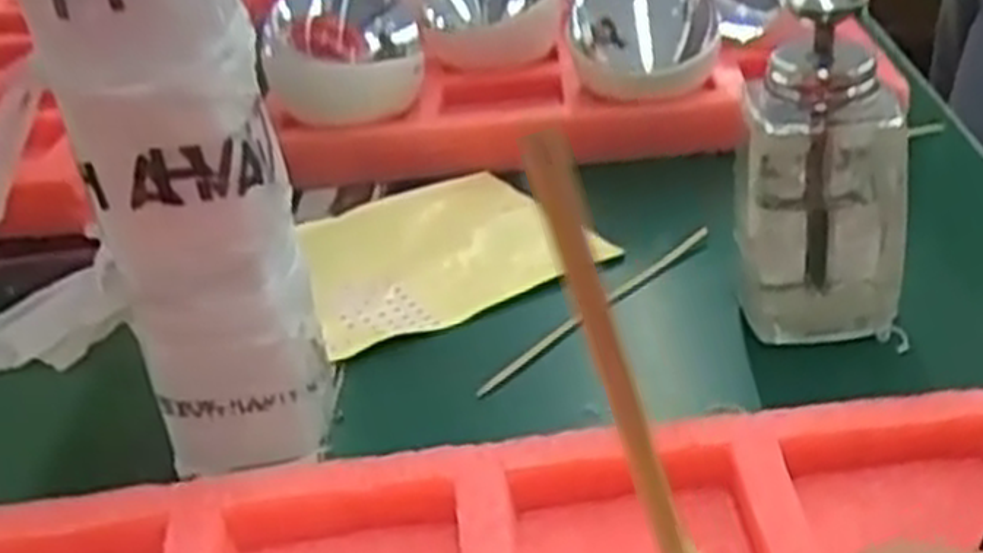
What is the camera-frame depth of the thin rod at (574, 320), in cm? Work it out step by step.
Edges: (476, 393), (709, 231)
Physical size across the line of sight ≈ 11.6 cm
Apparent size = √((709 - 476)² + (393 - 231)²) = 284 px
Focal length ≈ 1150 px
Distance from the camera = focal length × physical size / apparent size = 1150 × 11.6 / 284 = 47.0 cm
